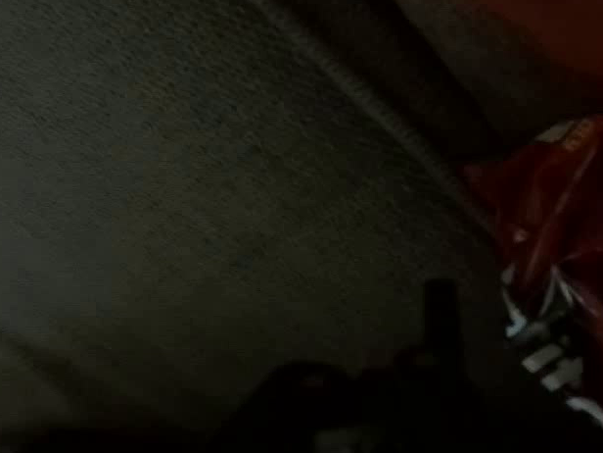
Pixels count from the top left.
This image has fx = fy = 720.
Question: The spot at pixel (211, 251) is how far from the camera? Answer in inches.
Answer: 11.4 in.

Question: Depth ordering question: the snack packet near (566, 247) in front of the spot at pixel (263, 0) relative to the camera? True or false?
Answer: True.

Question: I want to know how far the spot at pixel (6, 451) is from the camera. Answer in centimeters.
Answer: 48.3 cm.

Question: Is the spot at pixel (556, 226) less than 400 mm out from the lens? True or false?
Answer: True.

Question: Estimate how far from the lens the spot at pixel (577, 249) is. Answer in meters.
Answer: 0.168 m.

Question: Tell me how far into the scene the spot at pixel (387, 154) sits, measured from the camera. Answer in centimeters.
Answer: 23.8 cm.

